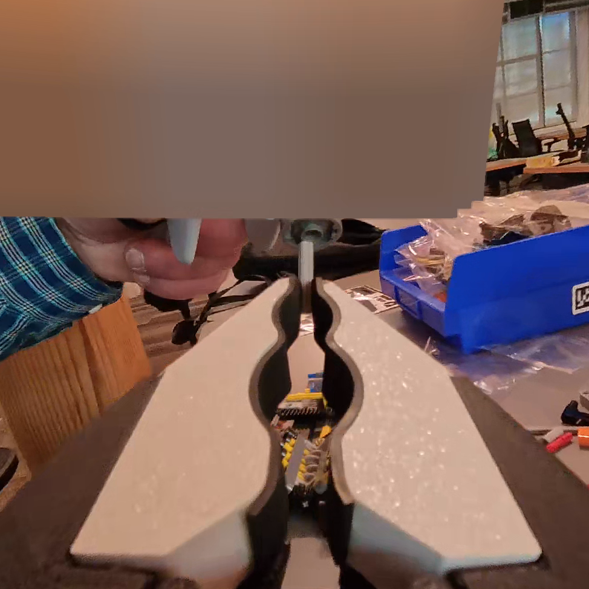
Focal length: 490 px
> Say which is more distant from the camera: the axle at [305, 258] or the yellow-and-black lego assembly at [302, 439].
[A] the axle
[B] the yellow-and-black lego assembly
B
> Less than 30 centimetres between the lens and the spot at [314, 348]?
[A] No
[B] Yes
A
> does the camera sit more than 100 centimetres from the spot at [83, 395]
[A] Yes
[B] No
B
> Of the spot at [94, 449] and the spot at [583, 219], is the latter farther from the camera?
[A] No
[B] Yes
B
